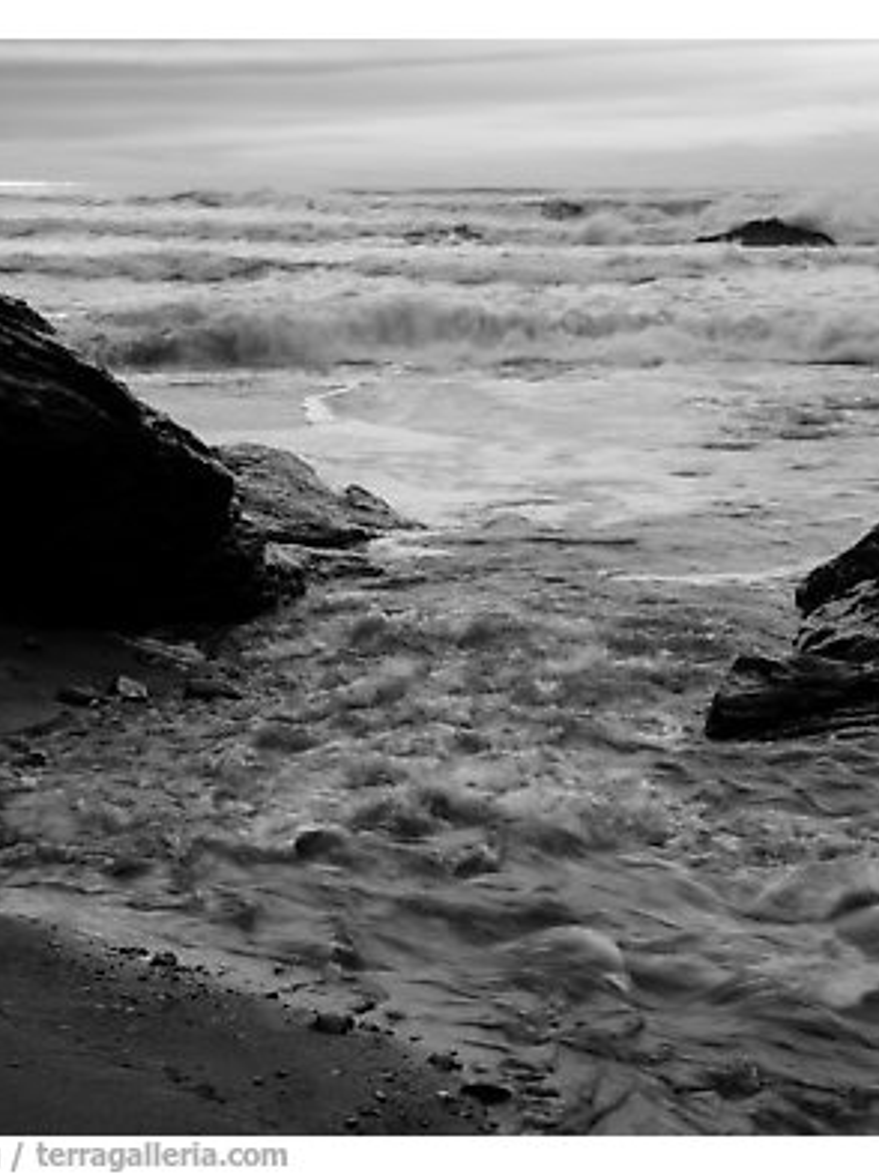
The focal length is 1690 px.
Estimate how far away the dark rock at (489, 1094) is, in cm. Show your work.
Edge pixels: (461, 1089), (511, 1099)
True size ≈ 10.5 cm
Size in pixels = √((511 − 461)² + (1099 − 1089)²) = 51 px
Distance = focal length × true size ÷ size in pixels = 1690 × 10.5 ÷ 51 = 347.9 cm
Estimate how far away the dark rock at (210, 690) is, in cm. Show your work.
Edge pixels: (184, 690), (240, 690)
True size ≈ 21.3 cm
Size in pixels = 240 − 184 = 56 px
Distance = focal length × true size ÷ size in pixels = 1690 × 21.3 ÷ 56 = 642.8 cm
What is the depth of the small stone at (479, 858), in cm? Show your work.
Edge pixels: (452, 866), (500, 858)
True size ≈ 13.6 cm
Size in pixels = √((500 − 452)² + (866 − 858)²) = 49 px
Distance = focal length × true size ÷ size in pixels = 1690 × 13.6 ÷ 49 = 469.1 cm
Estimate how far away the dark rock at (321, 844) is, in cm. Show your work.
Edge pixels: (291, 847), (344, 840)
True size ≈ 15.2 cm
Size in pixels = √((344 − 291)² + (847 − 840)²) = 53 px
Distance = focal length × true size ÷ size in pixels = 1690 × 15.2 ÷ 53 = 484.7 cm
